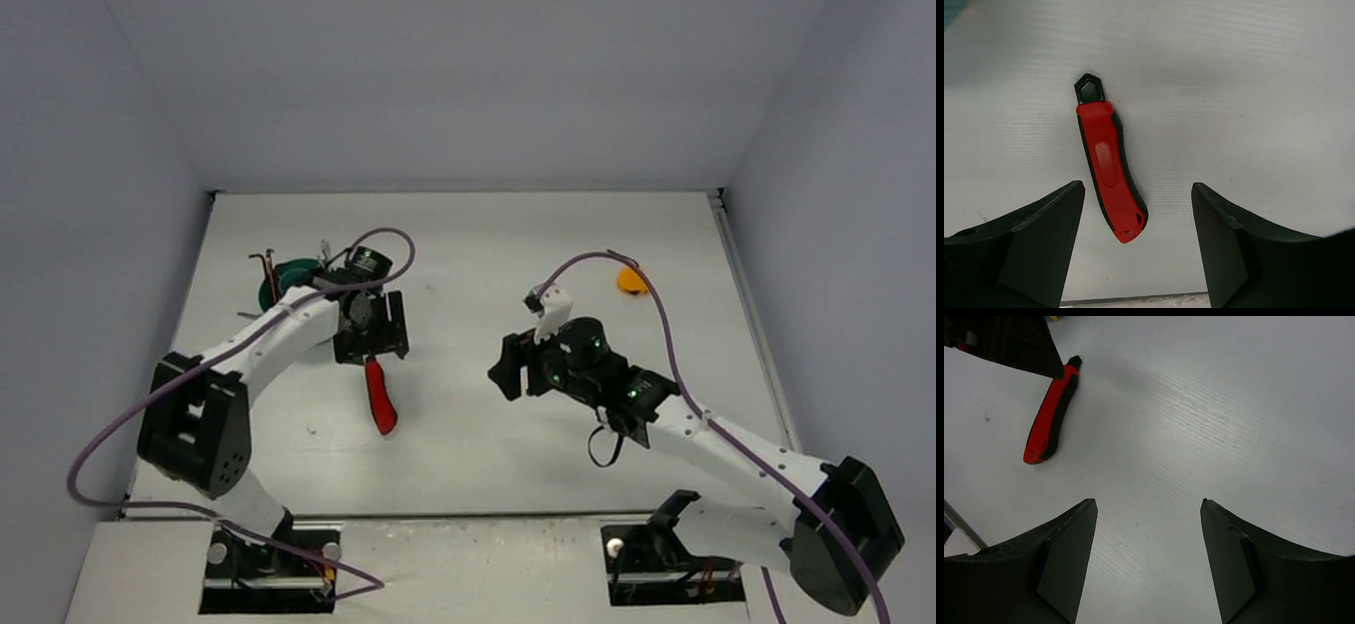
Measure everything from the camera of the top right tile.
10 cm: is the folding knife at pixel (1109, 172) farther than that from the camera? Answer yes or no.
yes
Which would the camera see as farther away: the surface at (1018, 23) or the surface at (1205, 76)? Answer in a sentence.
Ranking the surface at (1018, 23) and the surface at (1205, 76) by depth, the farther comes out as the surface at (1205, 76).
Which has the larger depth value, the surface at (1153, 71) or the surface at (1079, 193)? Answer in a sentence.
Comparing how far the surface at (1153, 71) and the surface at (1079, 193) are from the camera, the farther is the surface at (1153, 71).
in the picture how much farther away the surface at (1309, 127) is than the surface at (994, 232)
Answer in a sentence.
Depth-wise, the surface at (1309, 127) exceeds the surface at (994, 232) by 15.4 cm.
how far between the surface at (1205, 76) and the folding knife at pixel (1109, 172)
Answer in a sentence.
The Euclidean distance from the surface at (1205, 76) to the folding knife at pixel (1109, 172) measures 10.5 cm.
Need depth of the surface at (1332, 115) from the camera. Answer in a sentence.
Relative to the camera, the surface at (1332, 115) sits at a depth of 22.5 cm.
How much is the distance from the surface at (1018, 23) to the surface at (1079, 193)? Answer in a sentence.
From the surface at (1018, 23) to the surface at (1079, 193) it is 11.4 cm.
